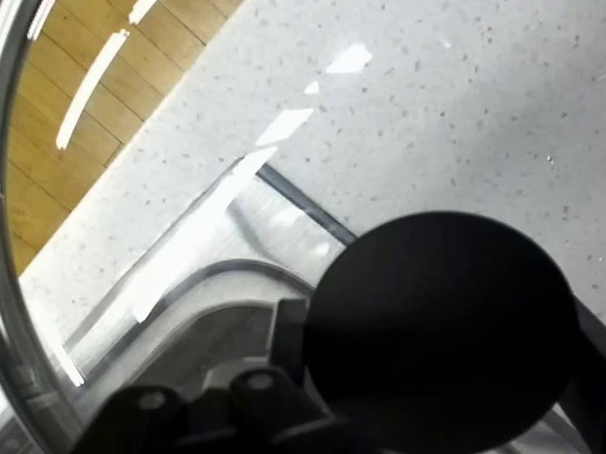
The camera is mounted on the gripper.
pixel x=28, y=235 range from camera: 51 inches
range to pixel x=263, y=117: 12 inches
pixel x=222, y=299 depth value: 13 inches
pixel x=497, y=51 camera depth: 11 inches
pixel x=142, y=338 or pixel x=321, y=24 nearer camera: Pixel x=321, y=24
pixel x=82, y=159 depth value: 48 inches
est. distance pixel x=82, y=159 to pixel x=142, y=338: 37 inches
